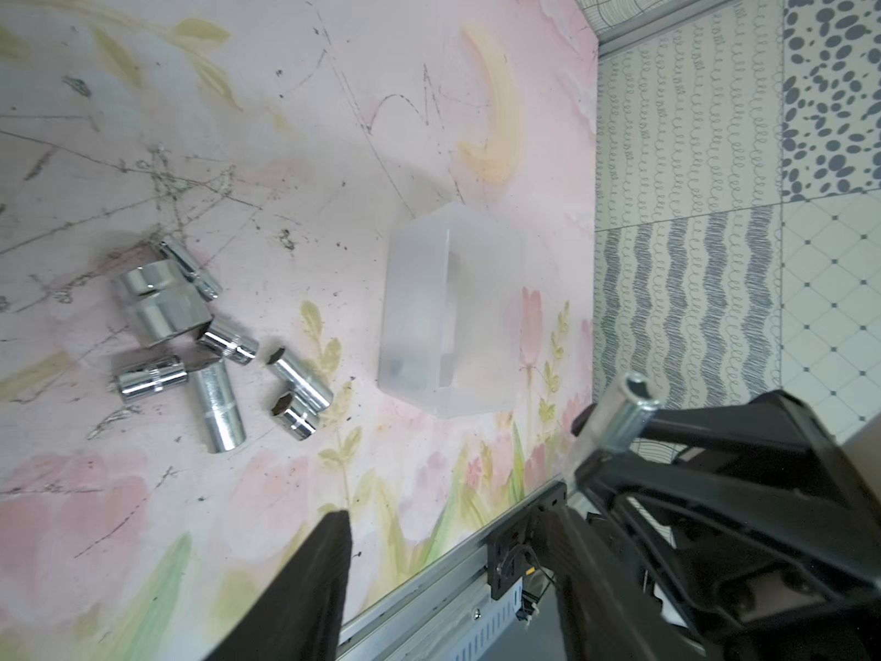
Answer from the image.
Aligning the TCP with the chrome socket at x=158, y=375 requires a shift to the left.
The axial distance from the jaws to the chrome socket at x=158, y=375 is 8.8 cm.
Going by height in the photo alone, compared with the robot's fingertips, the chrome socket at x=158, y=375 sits higher.
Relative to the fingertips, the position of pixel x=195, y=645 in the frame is lower.
